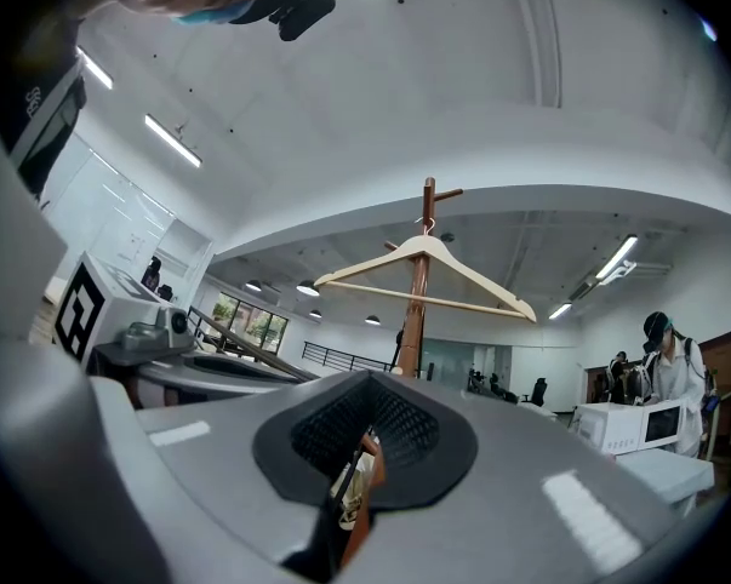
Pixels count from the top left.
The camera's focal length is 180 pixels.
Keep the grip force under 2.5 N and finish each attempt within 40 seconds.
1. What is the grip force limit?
The grip force must stay under 2.5 N.
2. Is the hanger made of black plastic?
No, it looks like light wood
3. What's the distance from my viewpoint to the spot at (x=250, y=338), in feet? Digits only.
21.1
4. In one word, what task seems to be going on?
Hanging
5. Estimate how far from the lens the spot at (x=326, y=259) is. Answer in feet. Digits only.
15.1
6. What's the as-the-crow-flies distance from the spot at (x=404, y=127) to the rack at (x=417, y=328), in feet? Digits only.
7.3
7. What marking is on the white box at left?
A black-and-white square marker pattern
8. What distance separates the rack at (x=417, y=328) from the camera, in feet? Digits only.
1.1
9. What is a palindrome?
A palindrome is a word or phrase that reads the same forwards and backwards.
